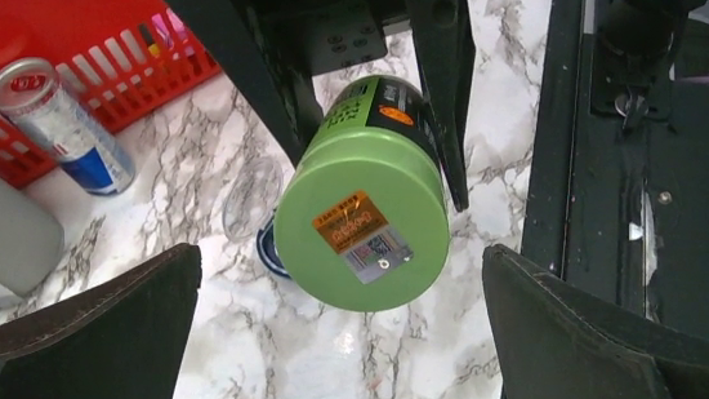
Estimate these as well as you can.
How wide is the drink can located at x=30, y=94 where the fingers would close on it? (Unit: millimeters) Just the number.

46

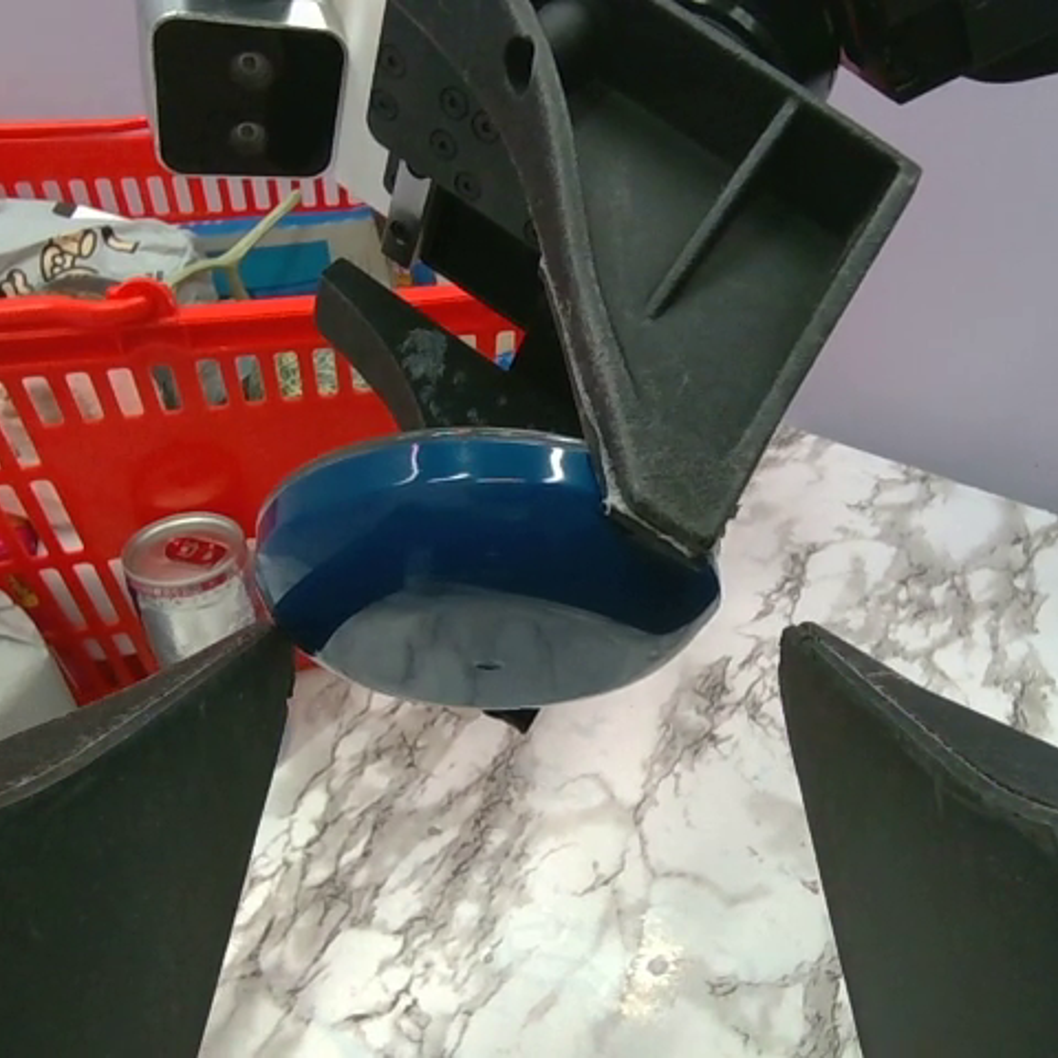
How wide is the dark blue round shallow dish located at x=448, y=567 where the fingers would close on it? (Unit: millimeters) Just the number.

66

